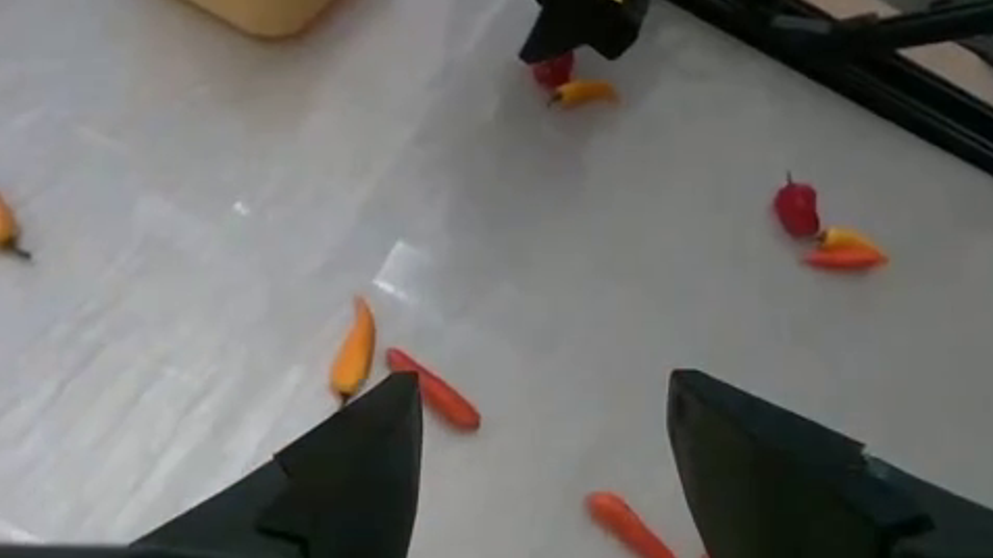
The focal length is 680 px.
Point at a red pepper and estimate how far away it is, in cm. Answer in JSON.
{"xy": [796, 196], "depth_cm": 47.0}
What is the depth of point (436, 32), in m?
0.470
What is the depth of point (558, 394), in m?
0.367
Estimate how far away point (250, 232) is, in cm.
36.2
